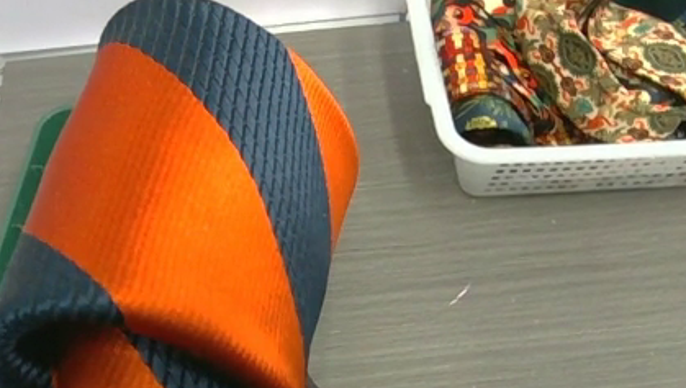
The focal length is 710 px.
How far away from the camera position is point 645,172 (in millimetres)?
616

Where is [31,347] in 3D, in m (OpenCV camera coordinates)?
(-0.032, 0.016, 0.068)

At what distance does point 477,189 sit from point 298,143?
56.2 cm

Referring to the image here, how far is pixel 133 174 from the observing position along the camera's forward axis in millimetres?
69

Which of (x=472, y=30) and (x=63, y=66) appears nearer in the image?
(x=472, y=30)

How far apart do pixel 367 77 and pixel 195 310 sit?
685 millimetres

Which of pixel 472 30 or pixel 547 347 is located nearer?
pixel 547 347

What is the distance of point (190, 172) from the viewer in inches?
2.73

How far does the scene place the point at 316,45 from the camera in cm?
76.4

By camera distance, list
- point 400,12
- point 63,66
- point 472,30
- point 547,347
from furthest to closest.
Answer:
point 400,12 > point 63,66 > point 472,30 > point 547,347

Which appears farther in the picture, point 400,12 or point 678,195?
point 400,12

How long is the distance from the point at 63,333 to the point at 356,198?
0.585m

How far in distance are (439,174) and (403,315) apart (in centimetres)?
14.8

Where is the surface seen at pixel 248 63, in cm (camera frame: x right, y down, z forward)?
(-1.1, -1.4, 7.8)

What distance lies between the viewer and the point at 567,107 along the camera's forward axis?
637 mm

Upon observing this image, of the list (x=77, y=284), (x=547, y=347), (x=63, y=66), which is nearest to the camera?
(x=77, y=284)

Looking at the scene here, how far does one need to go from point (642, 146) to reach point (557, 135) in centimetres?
10.7

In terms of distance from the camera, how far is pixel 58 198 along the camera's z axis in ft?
0.229

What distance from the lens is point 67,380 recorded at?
6.6cm

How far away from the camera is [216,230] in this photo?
68mm

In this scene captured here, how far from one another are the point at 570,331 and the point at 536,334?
27mm

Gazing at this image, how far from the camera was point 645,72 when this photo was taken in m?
0.651

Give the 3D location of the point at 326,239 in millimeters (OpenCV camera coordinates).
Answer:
(-2, 5, 83)
